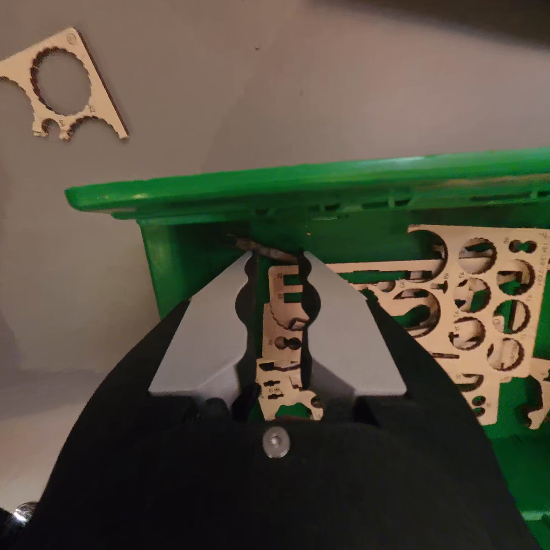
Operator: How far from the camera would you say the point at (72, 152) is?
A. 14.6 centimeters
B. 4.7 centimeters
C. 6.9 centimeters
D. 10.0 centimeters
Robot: A. 14.6 centimeters
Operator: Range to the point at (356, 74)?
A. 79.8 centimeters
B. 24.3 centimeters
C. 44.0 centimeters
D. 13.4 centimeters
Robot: D. 13.4 centimeters
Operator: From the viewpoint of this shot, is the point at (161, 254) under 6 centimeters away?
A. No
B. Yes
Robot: A. No
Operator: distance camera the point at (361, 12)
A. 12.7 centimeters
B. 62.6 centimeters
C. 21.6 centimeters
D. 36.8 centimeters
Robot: A. 12.7 centimeters
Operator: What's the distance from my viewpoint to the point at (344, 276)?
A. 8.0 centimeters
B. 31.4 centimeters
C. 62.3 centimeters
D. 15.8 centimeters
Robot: D. 15.8 centimeters
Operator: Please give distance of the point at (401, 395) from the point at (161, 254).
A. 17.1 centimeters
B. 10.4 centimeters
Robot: B. 10.4 centimeters
